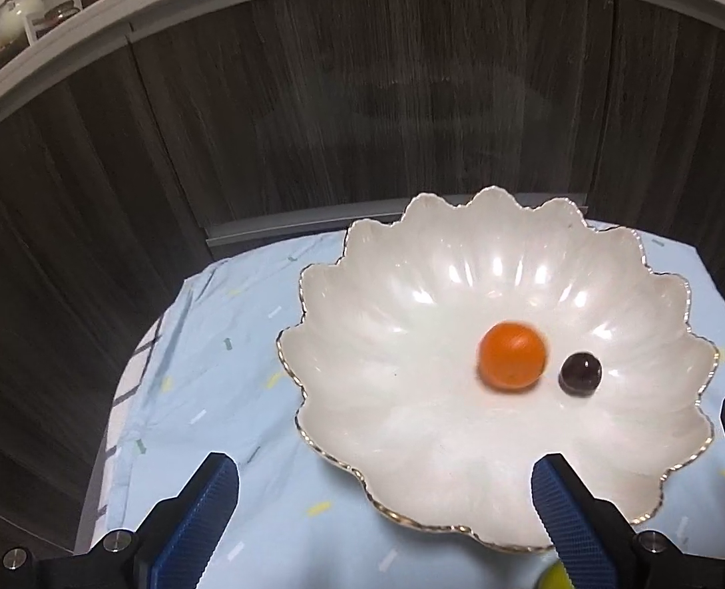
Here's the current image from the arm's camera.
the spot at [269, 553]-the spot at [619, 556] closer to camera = The spot at [619, 556].
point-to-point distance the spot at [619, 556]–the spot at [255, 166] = 558 millimetres.
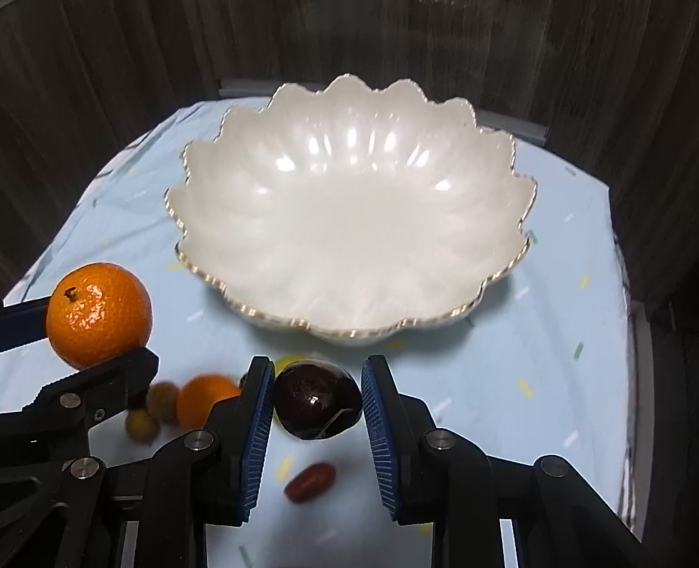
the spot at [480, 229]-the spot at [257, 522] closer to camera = The spot at [257, 522].
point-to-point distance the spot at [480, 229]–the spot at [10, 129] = 869 millimetres.
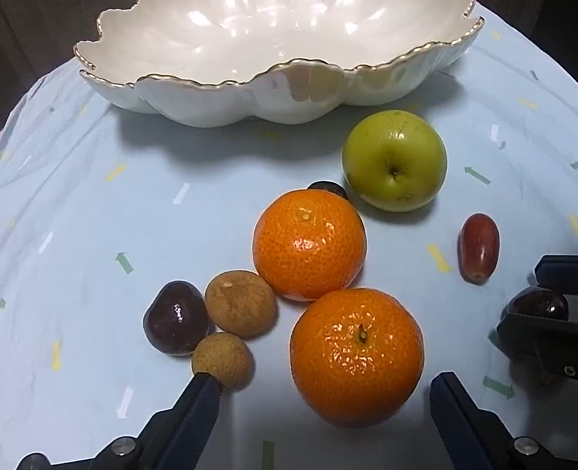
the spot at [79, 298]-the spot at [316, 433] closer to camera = The spot at [316, 433].
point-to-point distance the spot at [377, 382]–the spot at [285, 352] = 48 millimetres.
